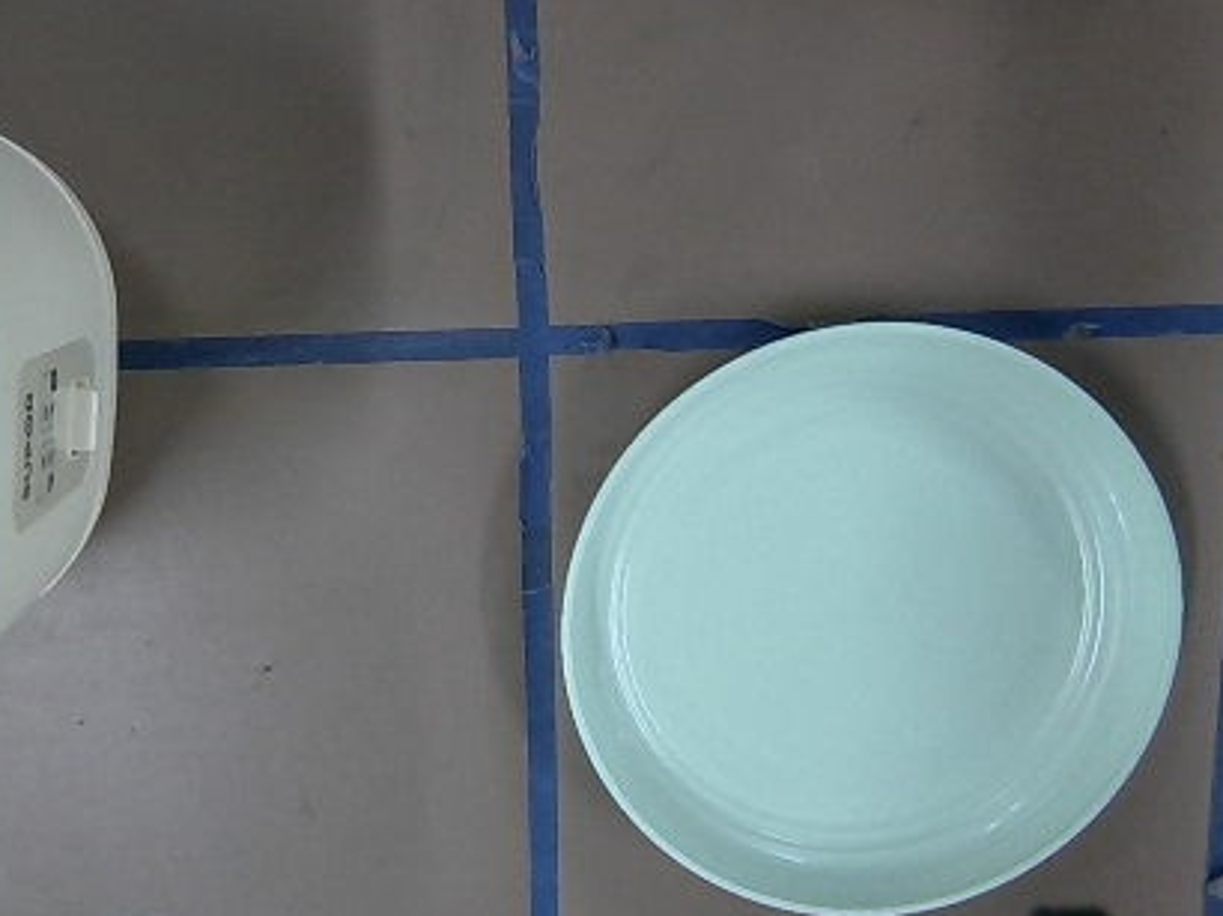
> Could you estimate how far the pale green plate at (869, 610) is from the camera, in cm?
About 46.3 centimetres.
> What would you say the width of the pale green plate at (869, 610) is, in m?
Roughly 0.202 metres.
